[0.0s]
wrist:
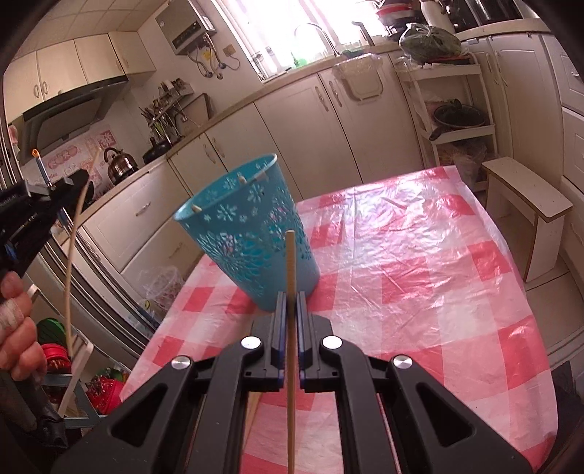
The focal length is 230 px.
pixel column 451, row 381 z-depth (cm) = 11
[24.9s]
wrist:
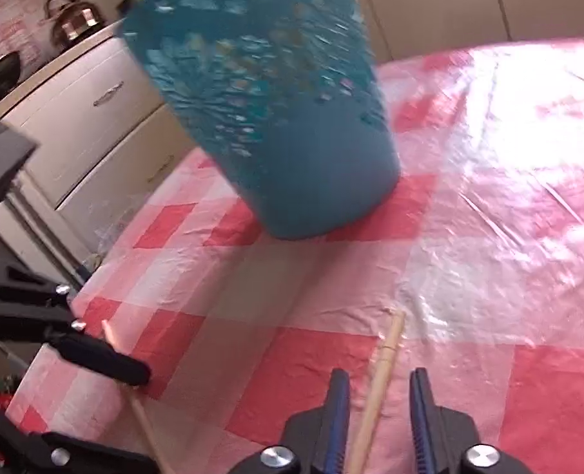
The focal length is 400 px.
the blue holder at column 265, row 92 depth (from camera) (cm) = 17
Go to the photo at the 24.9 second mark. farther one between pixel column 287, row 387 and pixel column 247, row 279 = pixel column 247, row 279
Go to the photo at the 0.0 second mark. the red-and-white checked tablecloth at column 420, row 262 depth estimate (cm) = 22
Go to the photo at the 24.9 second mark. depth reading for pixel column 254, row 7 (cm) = 14
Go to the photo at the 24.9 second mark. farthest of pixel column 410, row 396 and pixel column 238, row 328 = pixel column 238, row 328
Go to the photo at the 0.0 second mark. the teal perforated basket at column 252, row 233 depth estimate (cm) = 20
